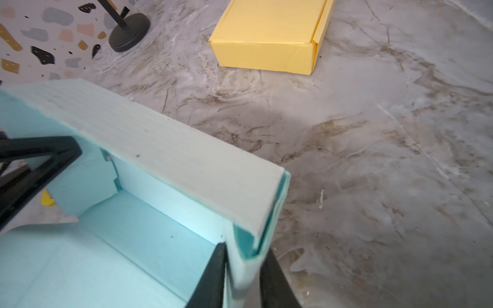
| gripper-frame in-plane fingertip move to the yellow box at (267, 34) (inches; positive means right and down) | [1.4, -4.5] |
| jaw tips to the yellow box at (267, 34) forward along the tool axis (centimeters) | 20.1 |
